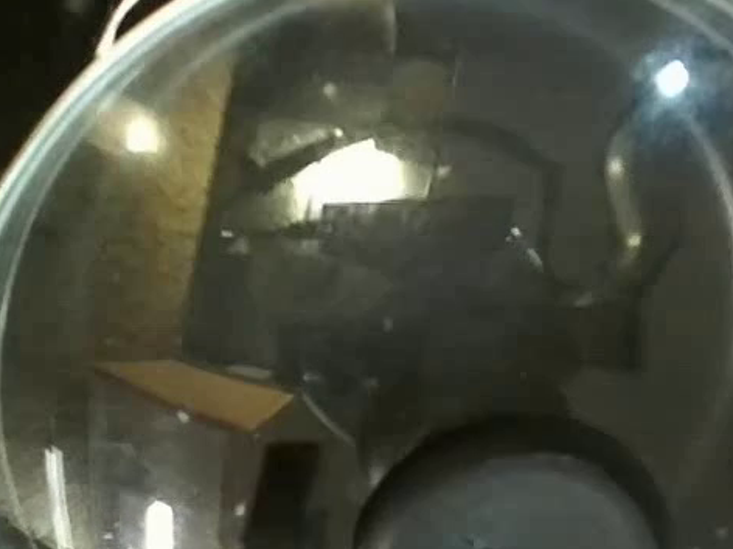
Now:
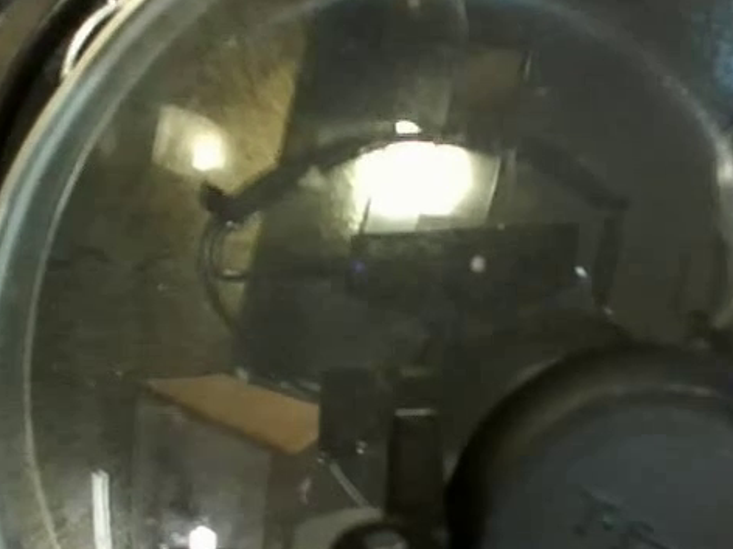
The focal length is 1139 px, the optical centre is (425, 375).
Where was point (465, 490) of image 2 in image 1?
moved
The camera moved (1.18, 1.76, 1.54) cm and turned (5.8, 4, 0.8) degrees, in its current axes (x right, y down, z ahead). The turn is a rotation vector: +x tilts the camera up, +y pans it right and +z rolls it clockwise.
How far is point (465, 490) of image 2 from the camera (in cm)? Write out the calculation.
Match in image 1: it moved, so can't triangulate
Depth ≈ 15.5 cm
